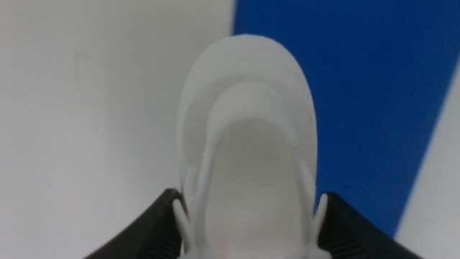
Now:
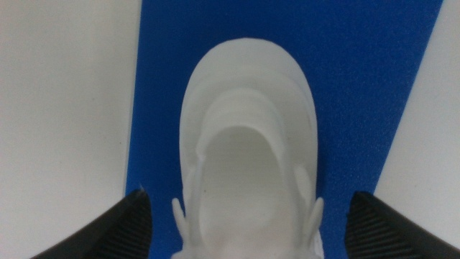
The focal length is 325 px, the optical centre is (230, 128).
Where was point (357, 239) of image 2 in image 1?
on the gripper
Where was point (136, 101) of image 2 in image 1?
hidden
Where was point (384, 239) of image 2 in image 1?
on the gripper
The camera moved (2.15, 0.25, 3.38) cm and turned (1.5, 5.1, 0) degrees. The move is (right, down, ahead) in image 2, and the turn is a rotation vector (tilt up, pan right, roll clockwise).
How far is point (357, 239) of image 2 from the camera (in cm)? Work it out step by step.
In image 1: it moves with the camera, so can't triangulate
Depth ≈ 10.9 cm
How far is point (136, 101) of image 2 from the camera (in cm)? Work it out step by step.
In image 1: hidden, so can't triangulate
Depth ≈ 15.3 cm
